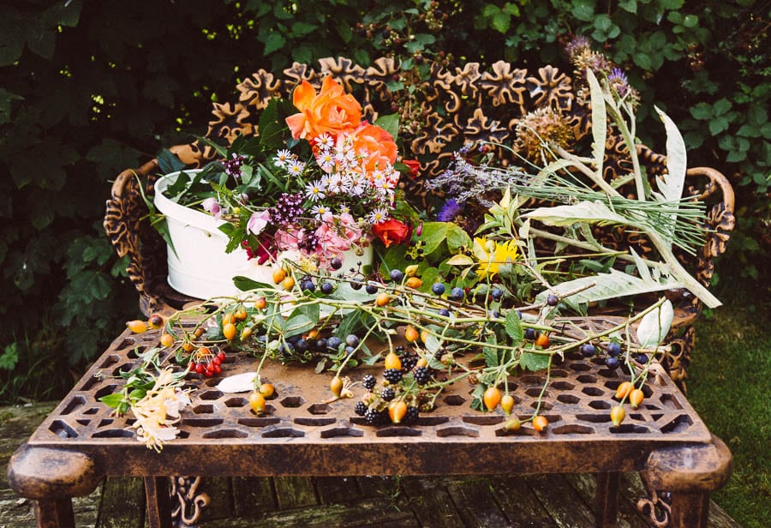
Q: I'd like to know which is nearer the camera: the surface at (282, 348) or the green leaf @ (597, 121).
a: the green leaf @ (597, 121) b: the surface at (282, 348)
A: b
Q: How far back from the lens is the orange rose @ (323, 110)?
a: 44.3 inches b: 69.8 inches
A: a
Q: Distance of the surface at (282, 348) from the lens?
a: 9.5 inches b: 40.5 inches c: 19.6 inches
A: b
Q: Between the orange rose @ (323, 110) and the green leaf @ (597, 121), what's the distance?
a: 13.8 inches b: 48.2 inches c: 25.8 inches
A: a
Q: Find the distance between the surface at (33, 23) and the camera.
a: 17.0 inches b: 30.3 inches c: 54.2 inches d: 96.9 inches
A: c
Q: In the actual world, the surface at (33, 23) is how far from the surface at (282, 348)?
a: 13.0 inches b: 49.8 inches c: 25.4 inches
A: c
